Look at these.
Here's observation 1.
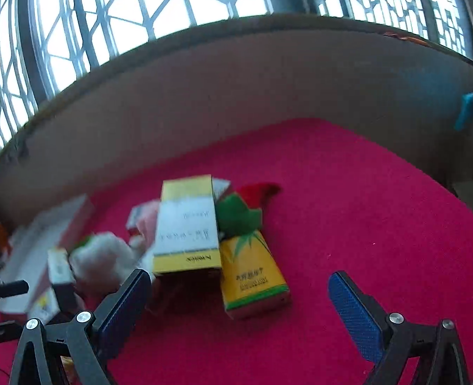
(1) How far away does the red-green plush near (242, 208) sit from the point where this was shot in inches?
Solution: 8.2 inches from the camera.
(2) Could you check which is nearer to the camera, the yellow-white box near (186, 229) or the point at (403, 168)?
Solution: I'd say the yellow-white box near (186, 229).
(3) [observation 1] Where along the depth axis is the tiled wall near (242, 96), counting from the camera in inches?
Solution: Estimated at 18.5 inches.
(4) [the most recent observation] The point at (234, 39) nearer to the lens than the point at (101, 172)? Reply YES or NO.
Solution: YES
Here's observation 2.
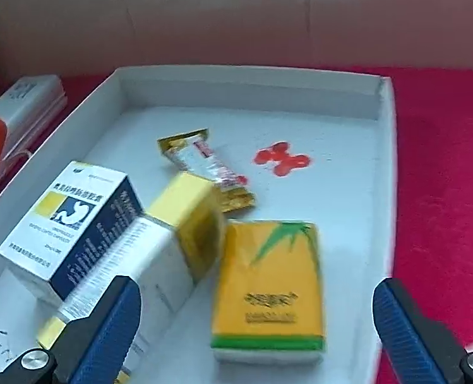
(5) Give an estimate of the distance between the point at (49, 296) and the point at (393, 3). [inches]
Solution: 14.5 inches or so.
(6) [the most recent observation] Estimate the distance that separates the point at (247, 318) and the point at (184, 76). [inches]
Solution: approx 9.3 inches
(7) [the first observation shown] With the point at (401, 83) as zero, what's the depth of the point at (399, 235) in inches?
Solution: Looks like -13.7 inches.
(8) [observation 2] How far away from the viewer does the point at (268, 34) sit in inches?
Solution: 14.6 inches.
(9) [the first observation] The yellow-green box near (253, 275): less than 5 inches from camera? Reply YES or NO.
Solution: NO
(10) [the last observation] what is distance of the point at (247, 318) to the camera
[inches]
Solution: It's 6.6 inches away.
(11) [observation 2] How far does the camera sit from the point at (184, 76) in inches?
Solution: Depth: 13.2 inches.
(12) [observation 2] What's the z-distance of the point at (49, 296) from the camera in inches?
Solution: 7.6 inches from the camera.
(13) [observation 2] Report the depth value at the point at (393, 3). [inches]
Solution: Approximately 12.5 inches.
